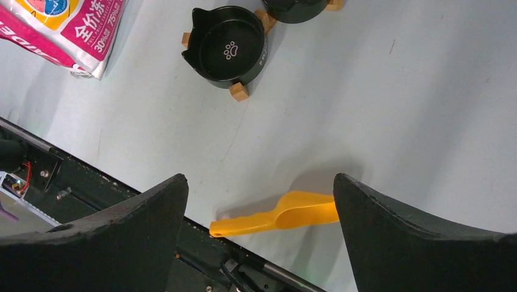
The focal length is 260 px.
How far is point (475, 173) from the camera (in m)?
0.367
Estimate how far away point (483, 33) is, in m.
0.384
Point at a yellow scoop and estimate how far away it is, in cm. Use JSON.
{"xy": [304, 208], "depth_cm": 36.5}
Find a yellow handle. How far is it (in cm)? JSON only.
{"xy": [255, 223], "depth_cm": 39.3}
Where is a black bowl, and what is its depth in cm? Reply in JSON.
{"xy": [225, 54], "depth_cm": 44.2}
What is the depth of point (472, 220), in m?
0.361
